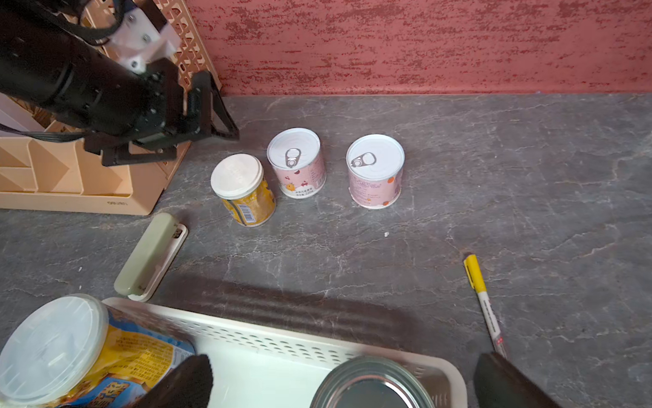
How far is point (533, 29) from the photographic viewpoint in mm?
441

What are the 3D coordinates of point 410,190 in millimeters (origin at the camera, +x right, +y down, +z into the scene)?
(124, -19, 410)

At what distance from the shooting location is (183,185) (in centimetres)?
48.0

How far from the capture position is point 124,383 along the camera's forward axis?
241mm

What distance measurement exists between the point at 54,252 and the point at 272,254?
334 mm

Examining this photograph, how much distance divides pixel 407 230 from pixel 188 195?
0.341 m

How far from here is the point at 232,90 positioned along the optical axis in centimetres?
63.6

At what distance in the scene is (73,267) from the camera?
418mm

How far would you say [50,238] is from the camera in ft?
1.494

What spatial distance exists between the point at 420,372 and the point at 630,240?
0.317 meters

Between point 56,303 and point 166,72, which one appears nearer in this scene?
point 56,303

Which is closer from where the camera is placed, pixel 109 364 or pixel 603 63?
pixel 109 364

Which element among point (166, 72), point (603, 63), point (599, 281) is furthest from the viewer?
point (603, 63)

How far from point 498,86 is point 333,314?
0.488m

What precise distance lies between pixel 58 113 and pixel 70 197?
27.6cm

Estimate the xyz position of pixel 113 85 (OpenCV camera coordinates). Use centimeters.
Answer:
(-17.3, -9.0, 24.2)

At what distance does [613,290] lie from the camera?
29.7cm

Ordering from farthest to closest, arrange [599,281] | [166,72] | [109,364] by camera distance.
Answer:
[599,281]
[166,72]
[109,364]

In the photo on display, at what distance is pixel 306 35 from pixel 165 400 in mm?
549

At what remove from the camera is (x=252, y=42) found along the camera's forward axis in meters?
0.545

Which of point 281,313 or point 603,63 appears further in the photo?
point 603,63

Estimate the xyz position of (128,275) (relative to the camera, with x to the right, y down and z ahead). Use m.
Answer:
(-0.235, 0.080, 0.352)

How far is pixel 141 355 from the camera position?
242 mm
